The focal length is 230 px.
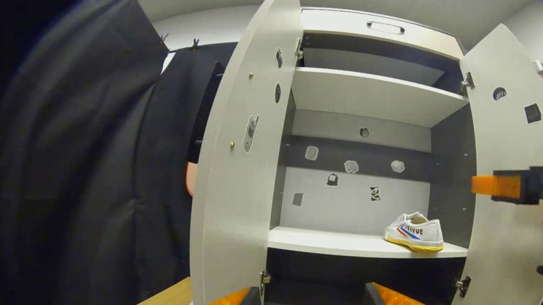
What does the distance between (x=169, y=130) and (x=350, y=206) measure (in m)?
0.969

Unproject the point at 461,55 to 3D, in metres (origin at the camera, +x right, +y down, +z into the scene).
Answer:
(0.553, -0.393, 0.439)

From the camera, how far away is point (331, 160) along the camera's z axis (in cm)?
66.8

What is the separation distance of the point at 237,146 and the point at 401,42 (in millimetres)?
612

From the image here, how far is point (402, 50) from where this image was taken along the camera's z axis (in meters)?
0.530

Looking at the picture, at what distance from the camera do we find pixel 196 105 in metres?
1.208

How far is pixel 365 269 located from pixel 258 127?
59.0 cm

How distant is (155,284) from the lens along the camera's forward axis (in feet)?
2.430

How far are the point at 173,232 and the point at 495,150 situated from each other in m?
1.237

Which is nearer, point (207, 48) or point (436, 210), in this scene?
point (436, 210)

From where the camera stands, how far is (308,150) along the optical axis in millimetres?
685

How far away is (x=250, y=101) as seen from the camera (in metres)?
0.255

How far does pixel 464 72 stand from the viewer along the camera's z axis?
41.3 centimetres

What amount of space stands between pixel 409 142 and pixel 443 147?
0.123 m

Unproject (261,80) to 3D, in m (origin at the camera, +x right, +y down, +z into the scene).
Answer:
(-0.016, -0.110, 0.282)

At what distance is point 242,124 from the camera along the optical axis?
24.2 cm

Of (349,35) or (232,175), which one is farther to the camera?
(349,35)

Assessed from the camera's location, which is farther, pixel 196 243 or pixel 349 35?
pixel 349 35

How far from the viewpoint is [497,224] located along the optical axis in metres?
0.227

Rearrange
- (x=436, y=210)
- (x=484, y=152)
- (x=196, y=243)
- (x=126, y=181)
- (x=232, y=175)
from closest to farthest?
(x=196, y=243)
(x=232, y=175)
(x=484, y=152)
(x=436, y=210)
(x=126, y=181)

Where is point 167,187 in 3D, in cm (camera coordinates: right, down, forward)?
(-51.9, 17.1, 99.7)

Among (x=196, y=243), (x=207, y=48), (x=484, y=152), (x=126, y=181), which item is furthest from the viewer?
(x=207, y=48)

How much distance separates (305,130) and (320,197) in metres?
0.248
